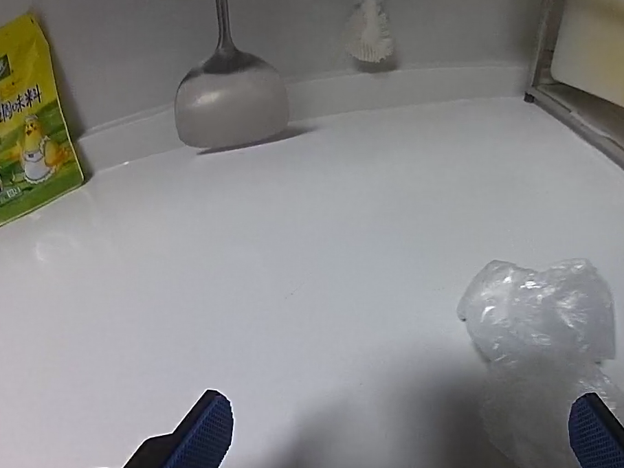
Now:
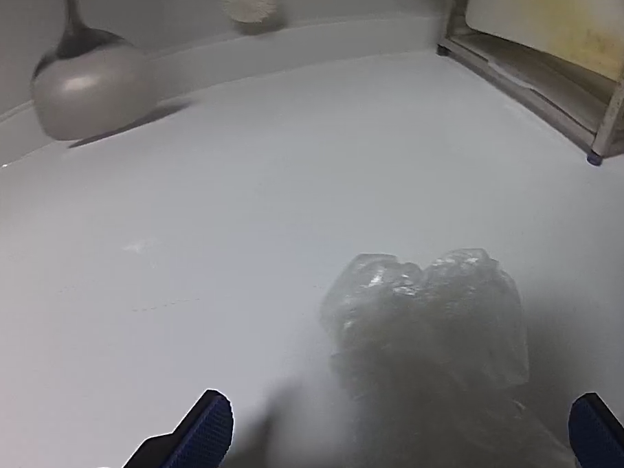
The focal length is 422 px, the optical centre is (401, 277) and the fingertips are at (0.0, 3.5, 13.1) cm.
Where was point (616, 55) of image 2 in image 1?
out of view
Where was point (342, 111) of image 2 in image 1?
[453, 148]
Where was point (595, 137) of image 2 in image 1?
out of view
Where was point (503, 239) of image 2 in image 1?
[590, 262]
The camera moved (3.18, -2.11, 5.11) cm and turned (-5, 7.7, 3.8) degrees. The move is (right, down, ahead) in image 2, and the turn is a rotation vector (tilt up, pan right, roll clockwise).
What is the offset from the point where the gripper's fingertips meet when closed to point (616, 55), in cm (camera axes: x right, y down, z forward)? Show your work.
Same point in image 1: out of view, so can't triangulate
Depth by eye ~ 23.8 cm
Right of the camera ~ 15.1 cm
Down from the camera ~ -15.6 cm
Offset = (right, down, depth) - fingertips = (15.1, -15.6, 23.8) - (0.0, 3.5, 13.1) = (15.1, -19.1, 10.7) cm
Is that point where the fingertips would close? no
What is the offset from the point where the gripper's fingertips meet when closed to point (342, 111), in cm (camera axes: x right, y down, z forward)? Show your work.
Same point in image 1: (453, 148)
Lens distortion: too large to triangulate
Depth by eye ~ 29.6 cm
Right of the camera ~ -4.4 cm
Down from the camera ~ -12.4 cm
Offset = (right, down, depth) - fingertips = (-4.4, -12.4, 29.6) - (0.0, 3.5, 13.1) = (-4.4, -15.9, 16.5) cm
Is that point where the fingertips would close? no
